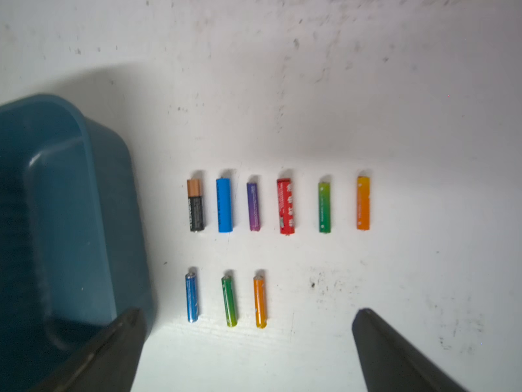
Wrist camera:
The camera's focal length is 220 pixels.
Q: fingertips to the box near x=14, y=221 under 60 cm?
A: Yes
B: No
A: A
